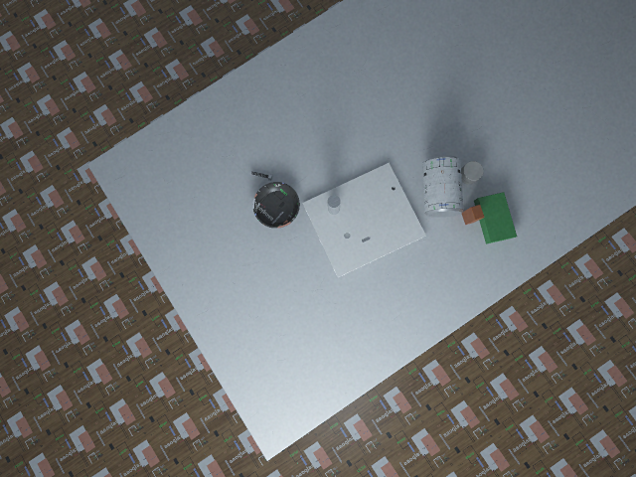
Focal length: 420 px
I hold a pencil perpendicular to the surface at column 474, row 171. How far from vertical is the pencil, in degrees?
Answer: 0
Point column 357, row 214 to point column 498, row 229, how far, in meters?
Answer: 0.282
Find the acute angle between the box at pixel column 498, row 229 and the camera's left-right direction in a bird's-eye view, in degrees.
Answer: 77
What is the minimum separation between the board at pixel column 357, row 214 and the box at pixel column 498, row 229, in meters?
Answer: 0.115
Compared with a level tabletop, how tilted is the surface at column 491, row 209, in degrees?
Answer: 0
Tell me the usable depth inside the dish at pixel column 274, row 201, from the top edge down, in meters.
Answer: 0.018
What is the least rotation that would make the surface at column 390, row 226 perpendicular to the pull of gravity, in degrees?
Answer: 0
